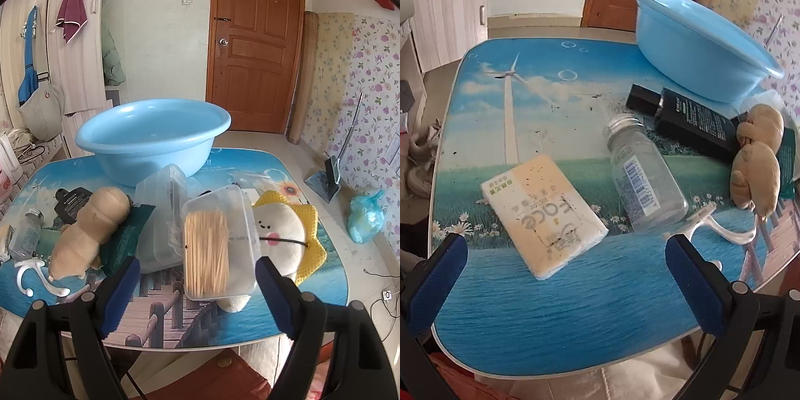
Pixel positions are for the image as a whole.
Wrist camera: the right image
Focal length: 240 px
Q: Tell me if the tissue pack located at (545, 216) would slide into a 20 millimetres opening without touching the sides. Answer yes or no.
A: no
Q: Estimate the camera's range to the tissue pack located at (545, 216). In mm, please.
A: I'd say 122 millimetres.
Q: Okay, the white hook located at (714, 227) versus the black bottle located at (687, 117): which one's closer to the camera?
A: Closer: the white hook
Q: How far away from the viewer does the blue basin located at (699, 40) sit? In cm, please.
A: 18.9 centimetres.
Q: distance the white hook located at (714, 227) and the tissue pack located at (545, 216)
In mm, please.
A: It comes to 122 millimetres.
